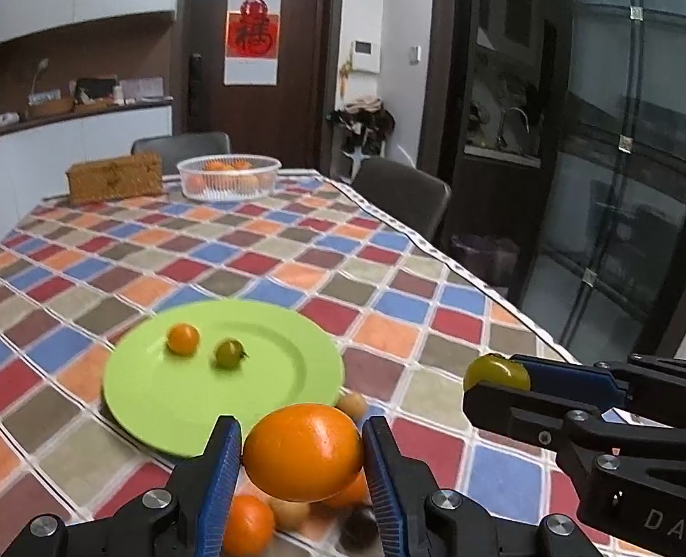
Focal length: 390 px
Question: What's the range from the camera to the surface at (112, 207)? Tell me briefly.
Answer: The camera depth at the surface at (112, 207) is 813 mm.

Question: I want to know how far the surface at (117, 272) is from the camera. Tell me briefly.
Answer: The surface at (117, 272) sits 513 mm from the camera.

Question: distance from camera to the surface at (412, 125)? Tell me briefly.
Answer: The surface at (412, 125) sits 2047 mm from the camera.

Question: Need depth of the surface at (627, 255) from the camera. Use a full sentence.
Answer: The photo places the surface at (627, 255) at a depth of 1077 mm.

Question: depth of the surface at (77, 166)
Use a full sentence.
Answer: The surface at (77, 166) lies at roughly 843 mm from the camera.

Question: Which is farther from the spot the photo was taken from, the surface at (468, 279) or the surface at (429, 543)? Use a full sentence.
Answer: In terms of distance to the camera, between the surface at (468, 279) and the surface at (429, 543) the larger belongs to the surface at (468, 279).

